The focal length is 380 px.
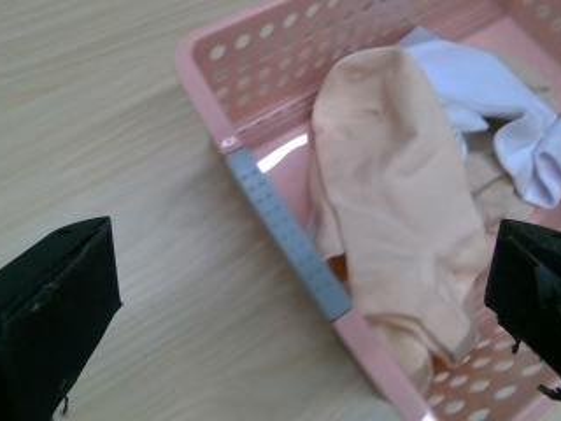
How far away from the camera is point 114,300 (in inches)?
3.36

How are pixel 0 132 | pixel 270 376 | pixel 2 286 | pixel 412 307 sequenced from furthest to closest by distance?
1. pixel 0 132
2. pixel 270 376
3. pixel 412 307
4. pixel 2 286

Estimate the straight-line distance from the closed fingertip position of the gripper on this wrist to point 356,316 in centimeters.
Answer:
4.9

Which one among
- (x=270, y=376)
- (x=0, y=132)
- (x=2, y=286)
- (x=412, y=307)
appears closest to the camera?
(x=2, y=286)

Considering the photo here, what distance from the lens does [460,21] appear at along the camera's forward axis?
30.7 cm

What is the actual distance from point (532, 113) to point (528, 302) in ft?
0.694

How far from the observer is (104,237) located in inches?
3.18

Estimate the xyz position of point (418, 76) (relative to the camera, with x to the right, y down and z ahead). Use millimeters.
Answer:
(79, -77, 222)

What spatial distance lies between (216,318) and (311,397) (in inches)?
2.67

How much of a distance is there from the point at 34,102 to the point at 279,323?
0.221 metres

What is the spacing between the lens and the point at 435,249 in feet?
0.654

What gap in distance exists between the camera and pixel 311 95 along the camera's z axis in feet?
0.886

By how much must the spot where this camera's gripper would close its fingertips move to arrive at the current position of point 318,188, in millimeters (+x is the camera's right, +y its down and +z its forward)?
(16, -20, 107)

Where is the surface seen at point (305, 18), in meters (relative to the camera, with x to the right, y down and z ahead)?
(0.014, -0.108, 0.213)

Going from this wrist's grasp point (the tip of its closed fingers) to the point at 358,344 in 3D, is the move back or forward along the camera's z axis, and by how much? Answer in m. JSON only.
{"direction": "forward", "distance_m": 0.026}

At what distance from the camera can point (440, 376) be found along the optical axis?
0.196m

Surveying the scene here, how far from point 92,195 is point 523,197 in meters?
0.275

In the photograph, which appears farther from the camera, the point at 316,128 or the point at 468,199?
the point at 316,128

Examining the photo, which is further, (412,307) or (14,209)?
(14,209)

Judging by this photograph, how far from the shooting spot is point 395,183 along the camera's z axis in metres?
0.207

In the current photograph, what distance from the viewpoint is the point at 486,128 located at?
0.828 ft

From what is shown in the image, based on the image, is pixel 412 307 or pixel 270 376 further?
pixel 270 376

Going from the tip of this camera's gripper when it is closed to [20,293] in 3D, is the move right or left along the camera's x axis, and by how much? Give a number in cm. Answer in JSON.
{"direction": "left", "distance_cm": 4.7}

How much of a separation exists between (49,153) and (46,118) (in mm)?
27

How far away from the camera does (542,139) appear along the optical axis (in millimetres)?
253

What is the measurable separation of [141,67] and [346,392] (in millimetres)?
253

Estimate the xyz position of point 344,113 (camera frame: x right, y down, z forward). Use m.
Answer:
(0.042, -0.064, 0.251)
